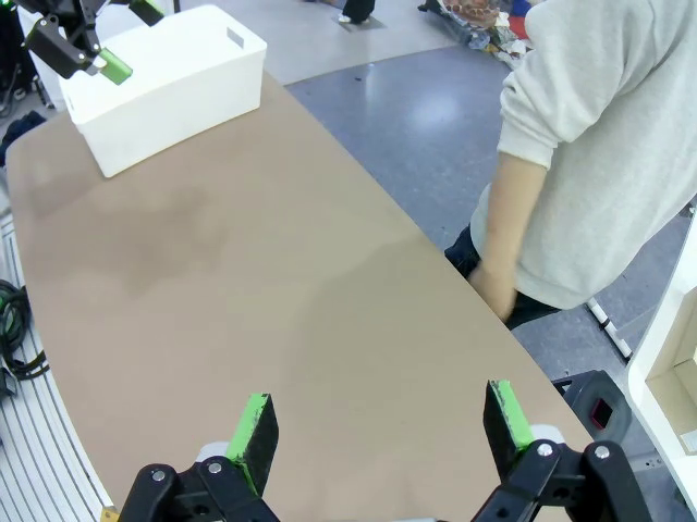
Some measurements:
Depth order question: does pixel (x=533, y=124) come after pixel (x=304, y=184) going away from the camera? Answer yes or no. no
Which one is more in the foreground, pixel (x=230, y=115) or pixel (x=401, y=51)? Pixel (x=230, y=115), I think.
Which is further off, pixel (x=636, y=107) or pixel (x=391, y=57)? Pixel (x=391, y=57) is the more distant one.
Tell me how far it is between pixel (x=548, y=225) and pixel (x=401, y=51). Approximately 2.122 m.
